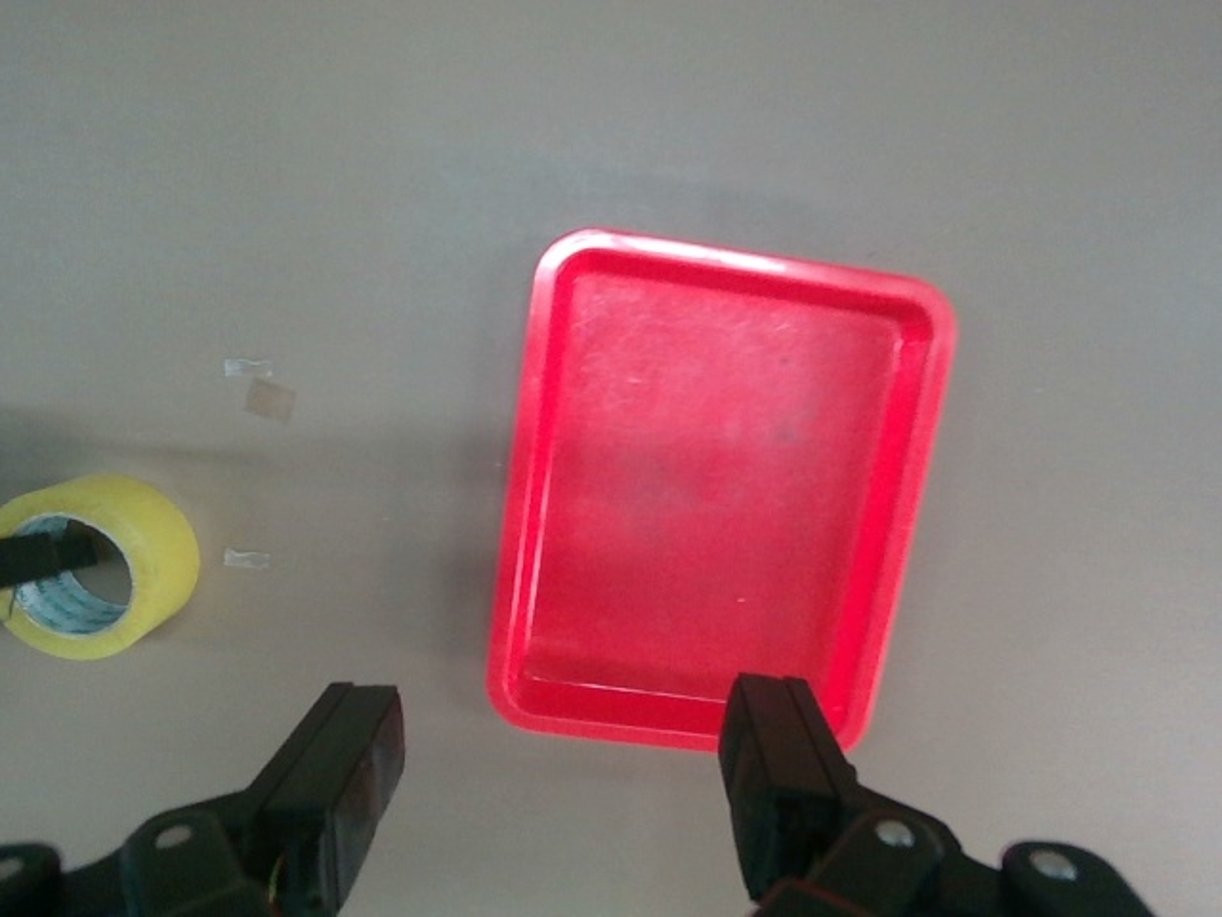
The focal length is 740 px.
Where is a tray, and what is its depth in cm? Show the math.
Position in the image: (526, 480)
Edges: (679, 748), (752, 256)
Span in the image = sqrt((752 - 679)^2 + (748 - 256)^2) = 497 px
Real span ≈ 33.0 cm
Distance from the camera = focal length * real span / span in the image = 740 * 33.0 / 497 = 49.1 cm
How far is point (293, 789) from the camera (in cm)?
16.5
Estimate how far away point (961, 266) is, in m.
0.478
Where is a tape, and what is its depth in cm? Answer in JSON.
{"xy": [144, 545], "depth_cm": 45.1}
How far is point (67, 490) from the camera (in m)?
0.453
